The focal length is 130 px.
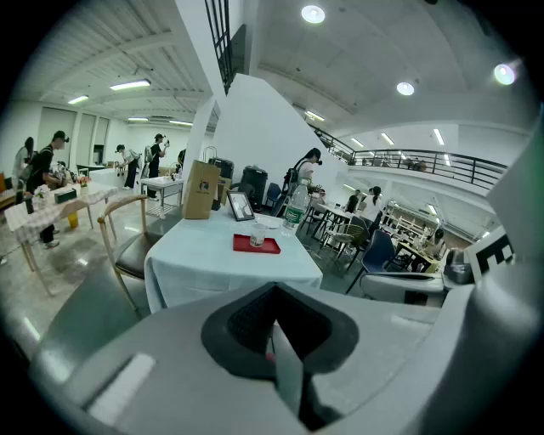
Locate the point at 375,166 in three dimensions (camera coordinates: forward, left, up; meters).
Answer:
(3.703, -3.659, 1.898)

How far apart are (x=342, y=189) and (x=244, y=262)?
16.904ft

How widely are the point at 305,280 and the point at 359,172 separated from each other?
17.915 feet

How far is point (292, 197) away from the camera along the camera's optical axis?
2.204 ft

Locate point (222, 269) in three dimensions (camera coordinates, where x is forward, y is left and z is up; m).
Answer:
(0.353, 0.151, -0.152)

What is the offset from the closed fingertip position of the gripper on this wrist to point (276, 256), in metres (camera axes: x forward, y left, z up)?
(0.396, -0.006, -0.098)

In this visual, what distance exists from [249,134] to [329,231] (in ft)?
9.674

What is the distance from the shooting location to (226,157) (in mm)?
2939

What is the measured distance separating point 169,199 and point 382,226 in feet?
18.491

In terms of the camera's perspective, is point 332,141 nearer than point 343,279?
No

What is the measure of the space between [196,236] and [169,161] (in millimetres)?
4753

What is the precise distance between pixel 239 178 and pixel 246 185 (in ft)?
2.395

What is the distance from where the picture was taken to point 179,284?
12.57 inches

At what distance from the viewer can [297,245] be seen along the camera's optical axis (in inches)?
25.53

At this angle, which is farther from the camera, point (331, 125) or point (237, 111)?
point (331, 125)

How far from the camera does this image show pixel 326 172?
3.691 m

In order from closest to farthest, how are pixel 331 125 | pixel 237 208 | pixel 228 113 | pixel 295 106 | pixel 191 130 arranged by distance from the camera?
pixel 237 208
pixel 191 130
pixel 228 113
pixel 295 106
pixel 331 125

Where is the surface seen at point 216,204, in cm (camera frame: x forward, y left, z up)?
(77.1, 36.0, 9.2)

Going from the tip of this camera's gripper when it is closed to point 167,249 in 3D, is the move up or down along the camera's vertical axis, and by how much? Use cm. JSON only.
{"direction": "down", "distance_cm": 4.5}

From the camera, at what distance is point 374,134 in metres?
3.423

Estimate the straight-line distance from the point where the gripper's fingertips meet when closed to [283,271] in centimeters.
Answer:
34.5

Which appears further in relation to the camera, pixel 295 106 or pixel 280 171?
pixel 295 106

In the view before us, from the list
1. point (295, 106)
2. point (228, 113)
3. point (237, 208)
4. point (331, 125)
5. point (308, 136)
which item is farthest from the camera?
point (331, 125)

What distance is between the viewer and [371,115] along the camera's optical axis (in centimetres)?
289.2

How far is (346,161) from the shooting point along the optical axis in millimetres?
4716

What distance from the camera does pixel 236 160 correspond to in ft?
9.889

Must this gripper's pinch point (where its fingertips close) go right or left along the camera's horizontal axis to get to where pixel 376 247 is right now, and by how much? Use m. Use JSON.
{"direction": "right", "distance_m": 1.117}
